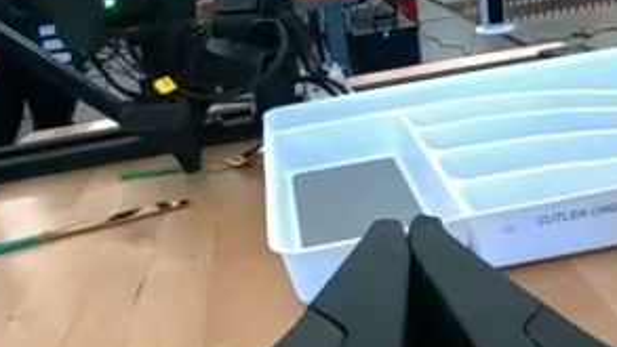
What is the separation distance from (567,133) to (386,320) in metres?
0.549

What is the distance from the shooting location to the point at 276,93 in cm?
74.8

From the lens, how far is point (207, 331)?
17.20 inches

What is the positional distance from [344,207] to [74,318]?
216mm

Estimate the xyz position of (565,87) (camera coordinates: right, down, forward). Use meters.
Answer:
(0.258, -0.087, 0.673)

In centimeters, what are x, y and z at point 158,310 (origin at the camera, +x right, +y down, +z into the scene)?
(-10.0, 9.2, 47.1)

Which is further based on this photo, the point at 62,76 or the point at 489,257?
the point at 62,76

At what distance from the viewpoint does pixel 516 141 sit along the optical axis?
0.520 m

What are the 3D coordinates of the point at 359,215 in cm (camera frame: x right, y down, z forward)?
(4.0, 3.2, 54.0)

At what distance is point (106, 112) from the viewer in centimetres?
72.3

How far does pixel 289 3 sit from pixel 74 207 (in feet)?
0.973

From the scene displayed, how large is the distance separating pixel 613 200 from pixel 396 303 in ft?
1.258

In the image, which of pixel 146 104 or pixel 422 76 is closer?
pixel 146 104

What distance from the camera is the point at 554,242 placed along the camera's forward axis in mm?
427

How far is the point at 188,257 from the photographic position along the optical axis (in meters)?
0.536

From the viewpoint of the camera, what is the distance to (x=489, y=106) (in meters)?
0.643

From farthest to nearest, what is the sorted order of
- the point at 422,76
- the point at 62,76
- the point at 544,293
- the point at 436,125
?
the point at 422,76 > the point at 62,76 > the point at 436,125 > the point at 544,293

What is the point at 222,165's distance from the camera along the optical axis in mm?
713

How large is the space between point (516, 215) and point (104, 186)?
17.65 inches

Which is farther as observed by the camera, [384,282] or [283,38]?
[283,38]

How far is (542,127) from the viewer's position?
22.89 inches

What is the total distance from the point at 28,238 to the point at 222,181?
0.584ft

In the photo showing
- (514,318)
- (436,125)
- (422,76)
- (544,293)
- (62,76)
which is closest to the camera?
(514,318)
